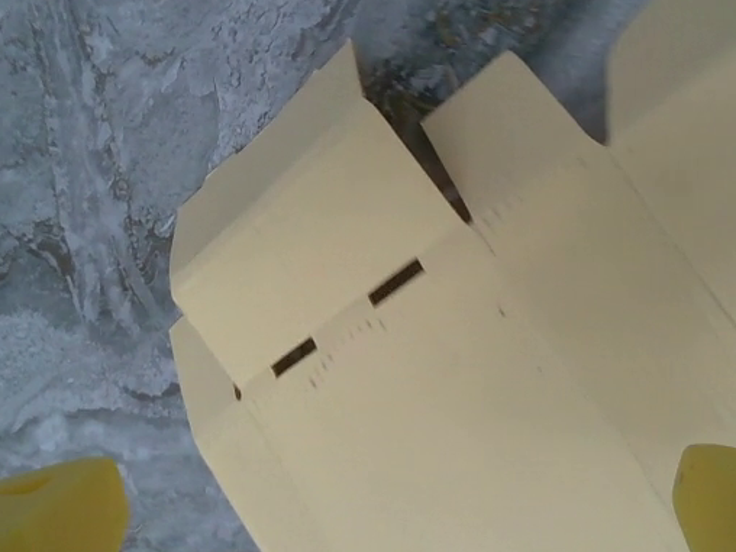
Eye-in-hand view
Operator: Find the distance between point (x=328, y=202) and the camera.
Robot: 6.5 inches
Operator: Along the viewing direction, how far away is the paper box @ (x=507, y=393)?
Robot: 6.2 inches
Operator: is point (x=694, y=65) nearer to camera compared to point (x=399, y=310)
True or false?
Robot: true
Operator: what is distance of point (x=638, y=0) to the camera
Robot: 6.1 inches
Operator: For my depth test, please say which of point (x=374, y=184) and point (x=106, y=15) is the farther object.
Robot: point (x=106, y=15)
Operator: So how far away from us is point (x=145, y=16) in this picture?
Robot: 8.9 inches
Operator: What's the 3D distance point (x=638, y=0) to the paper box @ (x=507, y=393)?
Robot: 4.6 inches
